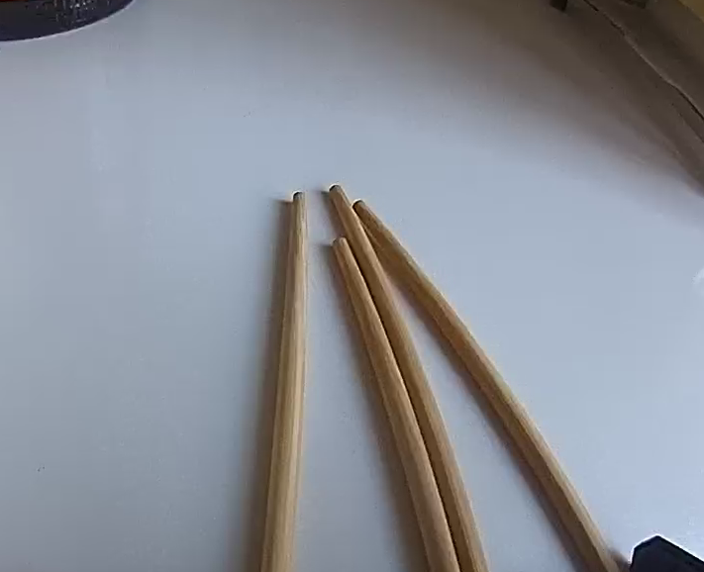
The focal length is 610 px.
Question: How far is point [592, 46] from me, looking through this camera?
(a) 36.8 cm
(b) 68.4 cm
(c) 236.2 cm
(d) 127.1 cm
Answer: (a)

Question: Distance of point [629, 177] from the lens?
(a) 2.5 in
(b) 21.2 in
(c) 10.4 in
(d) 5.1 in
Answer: (c)

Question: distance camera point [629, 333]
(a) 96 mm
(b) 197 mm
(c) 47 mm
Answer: (b)

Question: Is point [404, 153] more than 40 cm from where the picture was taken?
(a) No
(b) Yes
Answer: (a)

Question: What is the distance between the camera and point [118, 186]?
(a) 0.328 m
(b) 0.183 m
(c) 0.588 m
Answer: (b)

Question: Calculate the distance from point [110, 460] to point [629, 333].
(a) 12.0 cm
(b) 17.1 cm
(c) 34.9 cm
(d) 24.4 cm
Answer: (b)

